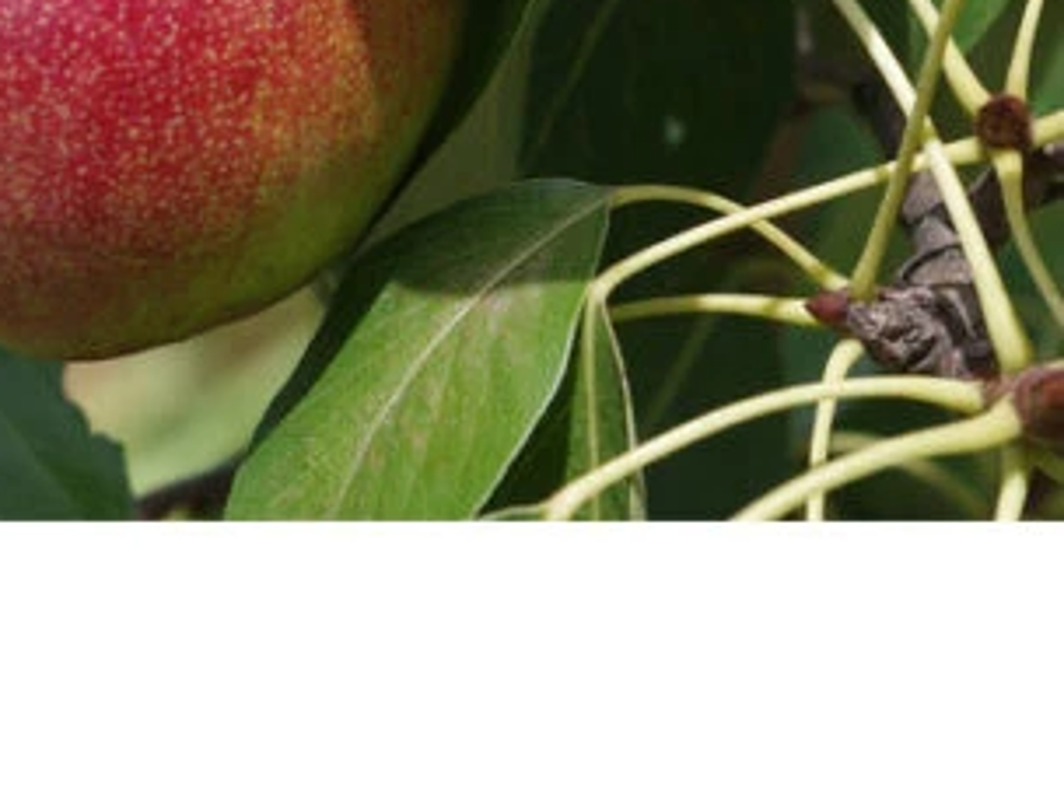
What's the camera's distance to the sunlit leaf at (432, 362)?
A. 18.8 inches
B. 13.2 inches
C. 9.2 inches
A.
